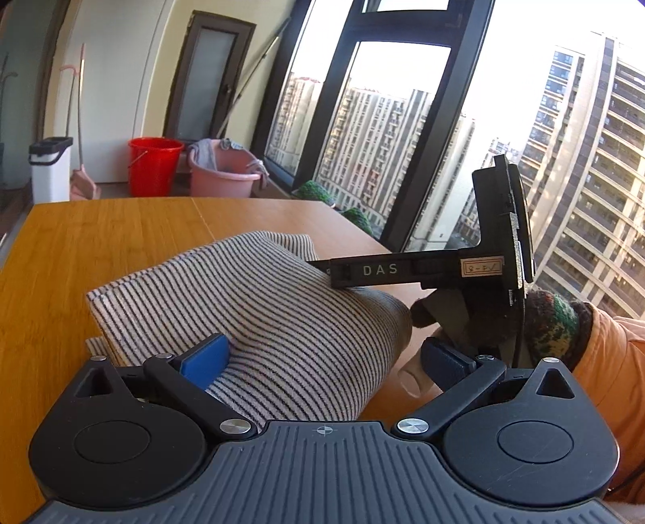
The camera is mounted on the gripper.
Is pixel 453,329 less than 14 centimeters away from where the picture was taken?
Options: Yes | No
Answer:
No
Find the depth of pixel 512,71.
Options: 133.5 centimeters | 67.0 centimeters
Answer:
67.0 centimeters
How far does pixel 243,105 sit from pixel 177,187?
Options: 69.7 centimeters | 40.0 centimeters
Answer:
69.7 centimeters
